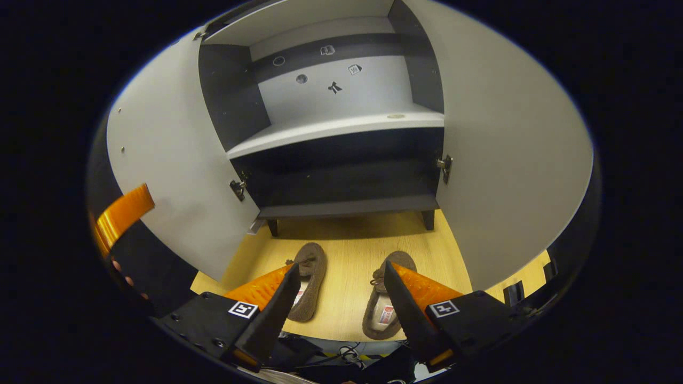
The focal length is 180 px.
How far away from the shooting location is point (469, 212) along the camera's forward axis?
0.664ft

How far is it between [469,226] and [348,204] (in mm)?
266

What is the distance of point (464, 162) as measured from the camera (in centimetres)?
20.0

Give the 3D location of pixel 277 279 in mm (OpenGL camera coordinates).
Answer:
(-49, -72, -107)

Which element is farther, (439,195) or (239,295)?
(439,195)

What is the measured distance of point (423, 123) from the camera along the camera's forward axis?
0.223 meters

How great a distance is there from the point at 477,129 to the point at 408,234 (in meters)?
0.353

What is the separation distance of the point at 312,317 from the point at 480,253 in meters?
0.348

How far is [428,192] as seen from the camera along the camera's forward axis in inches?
14.64

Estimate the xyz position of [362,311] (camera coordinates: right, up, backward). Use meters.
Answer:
(0.041, -0.274, -0.273)

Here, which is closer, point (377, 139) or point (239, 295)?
point (239, 295)

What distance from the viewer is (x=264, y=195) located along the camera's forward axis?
1.492 ft

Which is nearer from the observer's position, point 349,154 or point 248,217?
point 248,217

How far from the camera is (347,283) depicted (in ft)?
1.112

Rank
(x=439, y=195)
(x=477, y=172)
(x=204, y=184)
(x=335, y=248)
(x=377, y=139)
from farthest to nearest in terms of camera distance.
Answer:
(x=377, y=139), (x=335, y=248), (x=439, y=195), (x=204, y=184), (x=477, y=172)

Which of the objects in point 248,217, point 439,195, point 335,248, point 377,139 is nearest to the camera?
point 439,195

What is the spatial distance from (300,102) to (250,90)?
18.0 cm

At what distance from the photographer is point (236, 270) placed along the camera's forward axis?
1.260ft

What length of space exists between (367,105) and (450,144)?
1.114ft

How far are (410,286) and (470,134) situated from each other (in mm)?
219

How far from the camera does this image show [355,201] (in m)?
0.398

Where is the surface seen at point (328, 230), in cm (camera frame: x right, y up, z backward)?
(-4.0, -11.6, -48.6)

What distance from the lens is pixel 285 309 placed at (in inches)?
3.55
